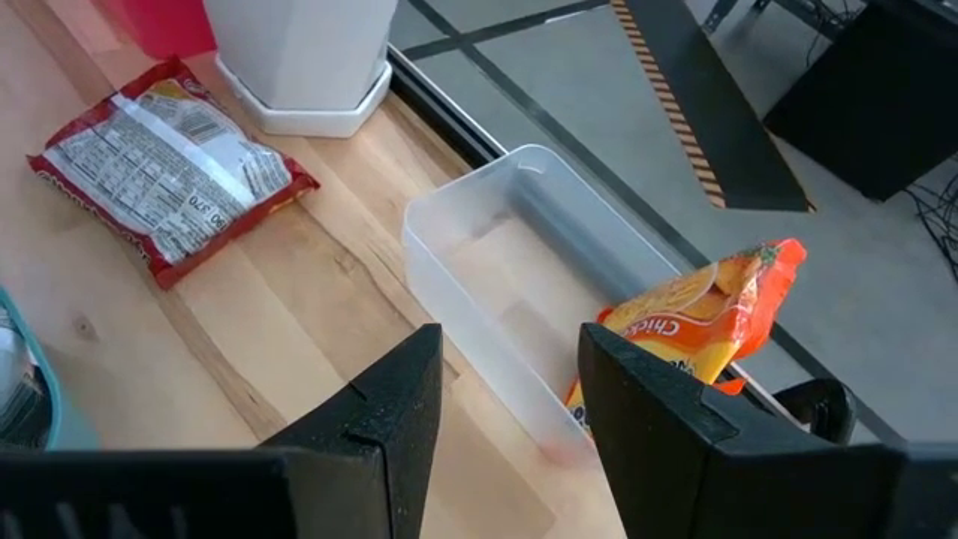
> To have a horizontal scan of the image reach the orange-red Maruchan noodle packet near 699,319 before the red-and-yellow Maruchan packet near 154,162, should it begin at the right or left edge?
right
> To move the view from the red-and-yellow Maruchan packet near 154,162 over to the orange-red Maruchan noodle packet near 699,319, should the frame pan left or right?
right
